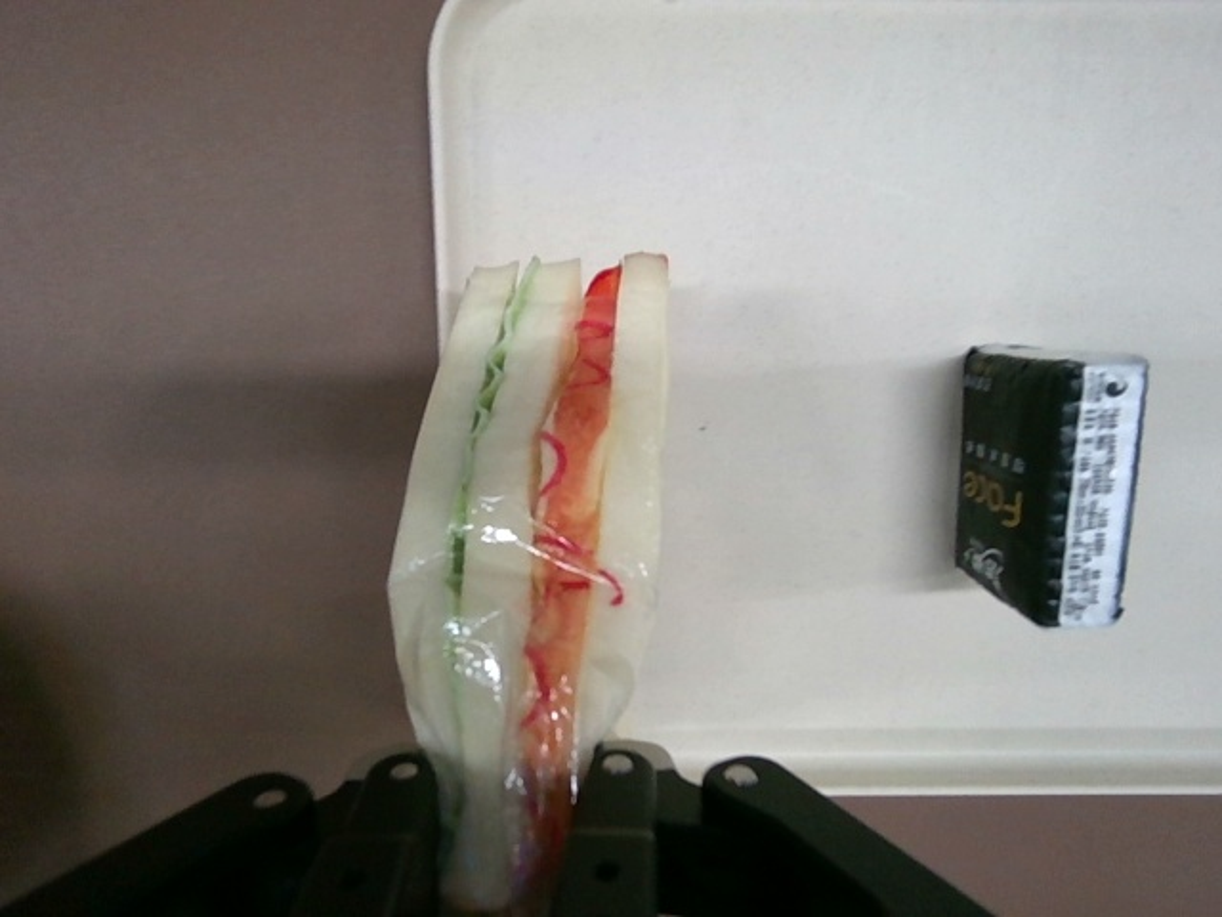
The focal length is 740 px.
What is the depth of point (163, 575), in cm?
25.6
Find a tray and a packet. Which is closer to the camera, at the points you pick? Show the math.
Tray: pixel (821, 230), depth ≈ 23.0 cm
Packet: pixel (1051, 486), depth ≈ 19.4 cm
Depths: 19.4 < 23.0
Answer: packet
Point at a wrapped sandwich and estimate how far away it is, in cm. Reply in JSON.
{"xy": [543, 554], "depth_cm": 12.7}
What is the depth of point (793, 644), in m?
0.26
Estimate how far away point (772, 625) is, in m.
0.26
